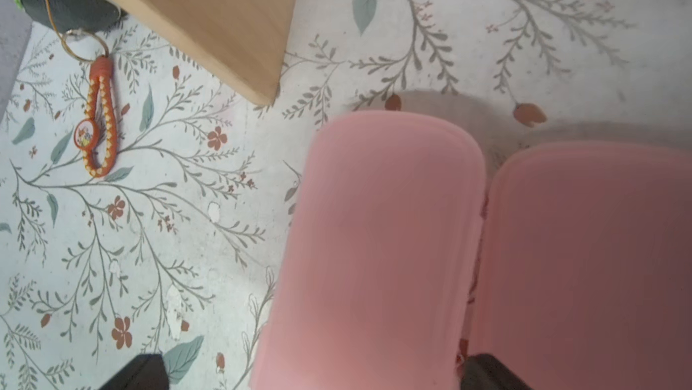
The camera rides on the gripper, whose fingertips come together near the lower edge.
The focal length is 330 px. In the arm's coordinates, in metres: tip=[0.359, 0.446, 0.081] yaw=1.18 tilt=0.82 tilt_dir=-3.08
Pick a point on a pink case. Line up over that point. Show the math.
Pink case: at (353, 378)
Going straight down, the gripper lands at: (372, 342)
Offset right in the image ≈ -0.009 m
Offset up in the image ≈ -0.015 m
Image right, in the arm's axes = (cos(yaw), sin(yaw)) = (cos(1.18), sin(1.18)) = (0.381, 0.925)
Image up, in the arm's axes = (-sin(yaw), cos(yaw)) = (-0.925, 0.381)
Move = offset right * image right + offset up * image up = -0.009 * (0.381, 0.925) + (-0.015) * (-0.925, 0.381) = (0.010, -0.014) m
Target = tip + move = (0.359, 0.446) + (0.010, -0.014) = (0.369, 0.432) m
Distance to move = sqrt(0.010^2 + (-0.014)^2) = 0.017 m
Lined up already (within 0.02 m)? 0.017 < 0.02, so yes
